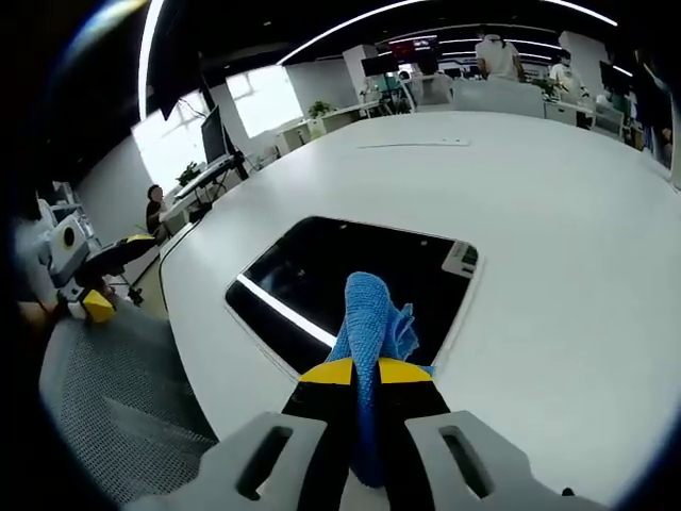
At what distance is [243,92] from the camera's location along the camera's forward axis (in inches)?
141.55

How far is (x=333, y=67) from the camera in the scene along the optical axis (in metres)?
4.56

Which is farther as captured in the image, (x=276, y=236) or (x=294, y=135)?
(x=294, y=135)

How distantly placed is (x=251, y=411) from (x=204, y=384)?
0.07m

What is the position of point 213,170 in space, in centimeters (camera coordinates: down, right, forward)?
(-33.4, -53.2, 68.7)

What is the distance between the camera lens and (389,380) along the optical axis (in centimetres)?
8.0

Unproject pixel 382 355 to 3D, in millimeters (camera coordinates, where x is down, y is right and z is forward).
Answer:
(48, 15, 104)

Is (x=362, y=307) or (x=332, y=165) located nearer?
(x=362, y=307)

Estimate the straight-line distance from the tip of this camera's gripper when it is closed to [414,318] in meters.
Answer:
0.03

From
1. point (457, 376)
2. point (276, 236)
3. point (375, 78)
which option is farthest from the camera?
point (375, 78)

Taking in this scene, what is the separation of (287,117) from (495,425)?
5.75 metres

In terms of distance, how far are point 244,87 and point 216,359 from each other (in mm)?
5769

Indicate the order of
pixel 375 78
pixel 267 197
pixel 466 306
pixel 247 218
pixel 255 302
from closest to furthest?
pixel 466 306, pixel 255 302, pixel 247 218, pixel 267 197, pixel 375 78

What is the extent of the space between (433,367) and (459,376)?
0.054 feet

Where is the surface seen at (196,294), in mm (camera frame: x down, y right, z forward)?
(51, -223, 260)

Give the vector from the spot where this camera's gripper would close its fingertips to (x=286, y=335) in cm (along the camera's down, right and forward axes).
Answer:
(0.4, -6.2, 3.2)

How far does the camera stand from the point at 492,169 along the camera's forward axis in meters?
0.27

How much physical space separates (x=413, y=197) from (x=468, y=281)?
15.3 cm

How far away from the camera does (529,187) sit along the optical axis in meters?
0.21

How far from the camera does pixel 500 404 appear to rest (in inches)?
3.26

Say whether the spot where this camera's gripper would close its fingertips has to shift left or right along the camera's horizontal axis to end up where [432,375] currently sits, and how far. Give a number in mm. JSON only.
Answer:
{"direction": "right", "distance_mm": 34}

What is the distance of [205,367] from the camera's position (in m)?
0.16

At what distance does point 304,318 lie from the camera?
0.17 metres

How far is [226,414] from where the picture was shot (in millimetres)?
121

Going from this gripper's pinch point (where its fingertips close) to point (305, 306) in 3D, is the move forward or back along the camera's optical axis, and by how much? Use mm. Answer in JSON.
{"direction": "forward", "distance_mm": 50}

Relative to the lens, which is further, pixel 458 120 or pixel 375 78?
pixel 375 78

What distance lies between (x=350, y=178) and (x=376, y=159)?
10.0 cm
